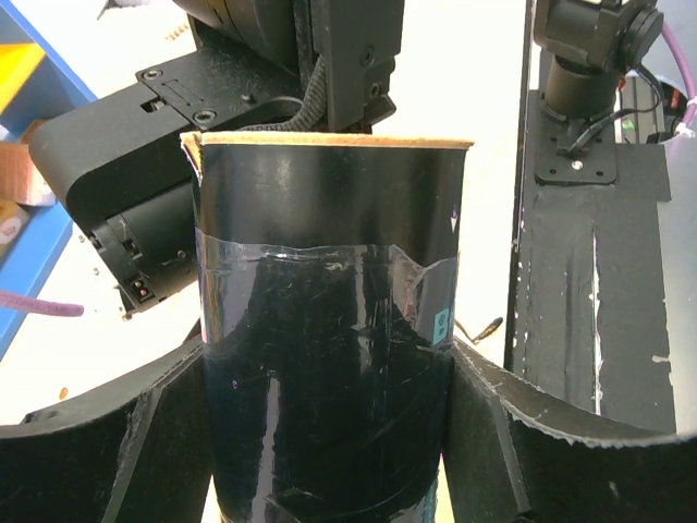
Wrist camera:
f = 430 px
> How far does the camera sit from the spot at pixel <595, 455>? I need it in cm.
~5.1 centimetres
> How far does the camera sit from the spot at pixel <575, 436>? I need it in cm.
~6.3 centimetres
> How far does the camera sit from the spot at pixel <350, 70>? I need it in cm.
~13.1 centimetres
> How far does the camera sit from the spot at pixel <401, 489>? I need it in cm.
~10.2 centimetres
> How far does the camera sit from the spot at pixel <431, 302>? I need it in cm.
~9.3 centimetres
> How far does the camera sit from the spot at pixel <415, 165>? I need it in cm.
~8.0 centimetres
